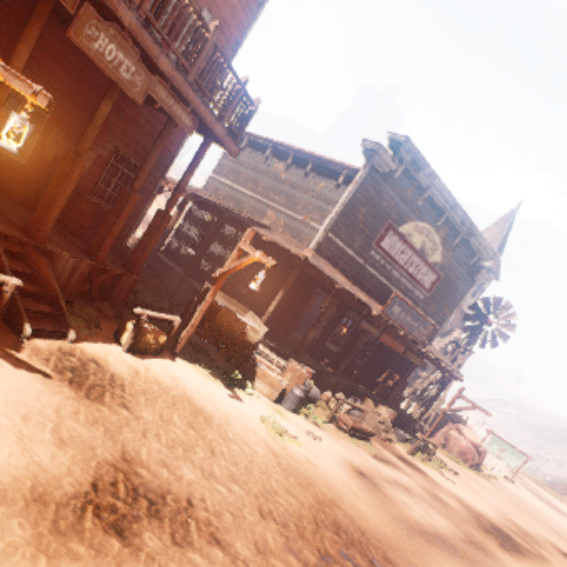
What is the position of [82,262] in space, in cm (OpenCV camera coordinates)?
(-418, -40, 1084)

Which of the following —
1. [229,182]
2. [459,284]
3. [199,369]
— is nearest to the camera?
[199,369]

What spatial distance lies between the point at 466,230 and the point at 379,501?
1470 centimetres

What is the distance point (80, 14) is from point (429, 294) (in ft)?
64.1

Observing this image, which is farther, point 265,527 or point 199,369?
point 199,369

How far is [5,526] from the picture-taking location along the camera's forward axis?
148 inches

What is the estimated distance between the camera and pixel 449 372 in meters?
24.1

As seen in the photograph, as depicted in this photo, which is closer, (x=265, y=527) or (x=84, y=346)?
(x=265, y=527)

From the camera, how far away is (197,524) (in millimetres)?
5674

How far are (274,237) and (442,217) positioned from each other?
26.6ft

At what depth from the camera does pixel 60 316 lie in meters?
8.76

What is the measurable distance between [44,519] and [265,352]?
11869 millimetres

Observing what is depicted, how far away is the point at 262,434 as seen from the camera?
10786 mm

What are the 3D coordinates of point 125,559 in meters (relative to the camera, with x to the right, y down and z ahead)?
(-1.40, 2.47, 4.31)

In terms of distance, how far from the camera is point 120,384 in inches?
330

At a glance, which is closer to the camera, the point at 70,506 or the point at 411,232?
the point at 70,506

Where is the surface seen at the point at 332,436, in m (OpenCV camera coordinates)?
(1.38, 4.42, 15.06)

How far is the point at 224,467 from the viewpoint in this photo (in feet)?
25.5

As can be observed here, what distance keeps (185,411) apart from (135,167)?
29.8 feet

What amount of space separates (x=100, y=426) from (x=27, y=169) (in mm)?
8076

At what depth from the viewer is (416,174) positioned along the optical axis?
2065 centimetres

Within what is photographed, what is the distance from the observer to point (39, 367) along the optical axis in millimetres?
6971

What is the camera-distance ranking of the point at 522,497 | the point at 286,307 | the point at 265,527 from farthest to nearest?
1. the point at 522,497
2. the point at 286,307
3. the point at 265,527
